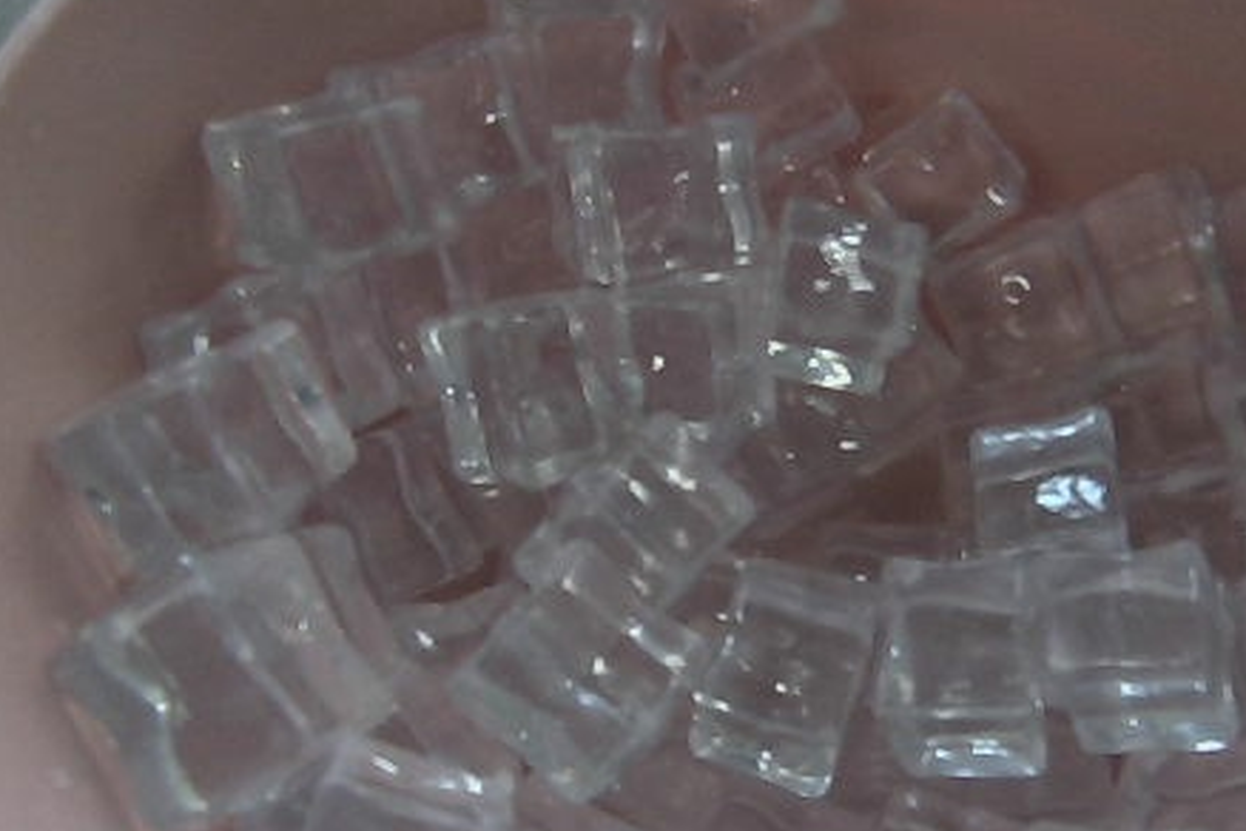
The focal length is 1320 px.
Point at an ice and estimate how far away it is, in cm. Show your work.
Position in the image: (217, 448)
Edge pixels: (86, 510), (327, 399)
Size in the image = √((327 - 86)² + (510 - 399)²) = 265 px
Physical size ≈ 3.4 cm
Depth = focal length × physical size / size in the image = 1320 × 3.4 / 265 = 16.9 cm
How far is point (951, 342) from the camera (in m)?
0.223
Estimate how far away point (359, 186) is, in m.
0.199
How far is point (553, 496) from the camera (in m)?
0.205
